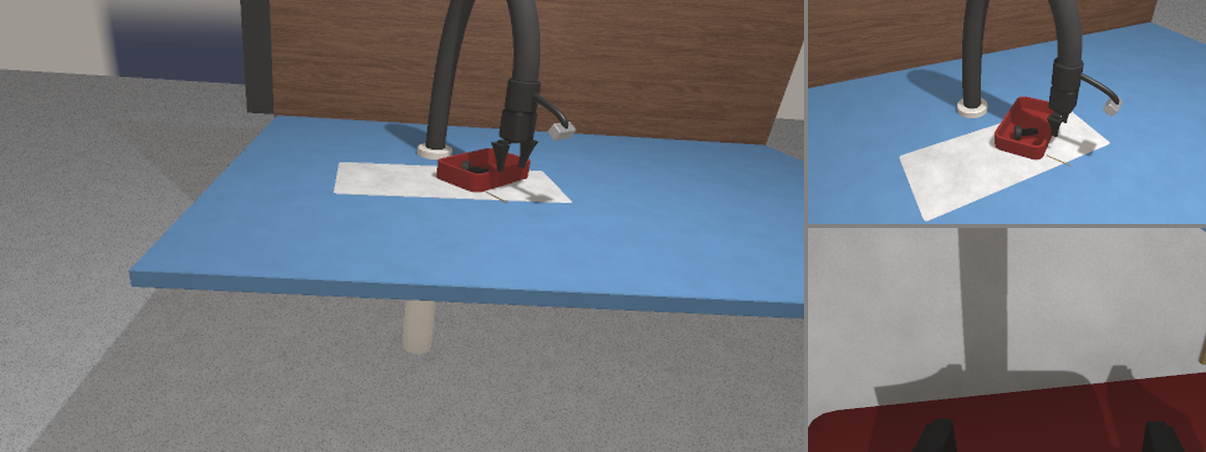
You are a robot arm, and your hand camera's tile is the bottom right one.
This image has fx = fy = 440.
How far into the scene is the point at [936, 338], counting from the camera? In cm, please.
17.8 centimeters.
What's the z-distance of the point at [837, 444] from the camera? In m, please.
0.185 meters.
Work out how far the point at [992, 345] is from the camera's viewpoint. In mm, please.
178 millimeters.
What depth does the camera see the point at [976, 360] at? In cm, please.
18.3 centimeters.
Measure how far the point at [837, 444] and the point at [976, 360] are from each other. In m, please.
0.065 meters.
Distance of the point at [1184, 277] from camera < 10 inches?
Yes.
